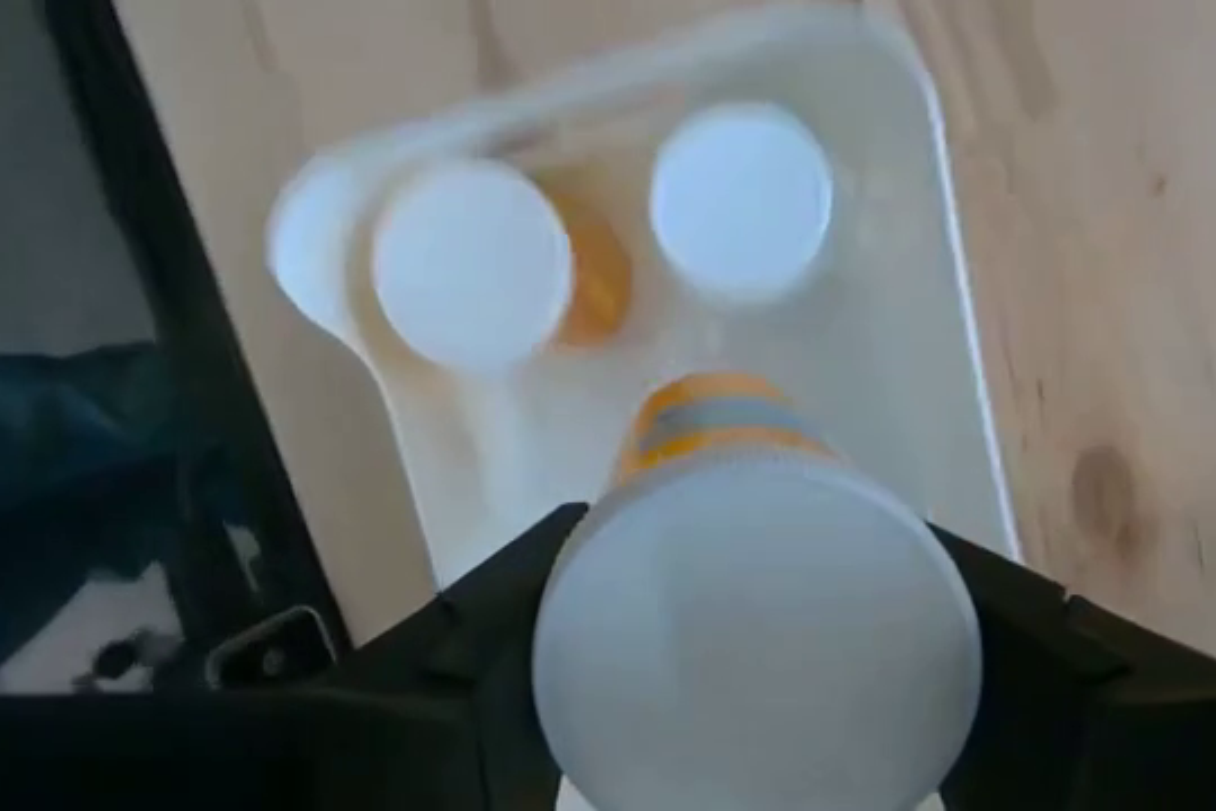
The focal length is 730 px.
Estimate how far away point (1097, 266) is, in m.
0.197
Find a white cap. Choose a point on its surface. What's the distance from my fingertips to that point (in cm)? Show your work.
Where the fingertips would meet: at (738, 532), depth ≈ 10.9 cm
White cap: at (469, 244), depth ≈ 15.7 cm
Forward = object depth - fingertip depth = 15.7 - 10.9 = 4.8 cm
Right of the fingertips ≈ -5.3 cm
Down from the fingertips ≈ -5.4 cm
Distance = √(forward² + right² + down²) = √(4.8² + (-5.3)² + (-5.4)²) = 9.0 cm
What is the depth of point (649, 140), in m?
0.217
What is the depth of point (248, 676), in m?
0.220
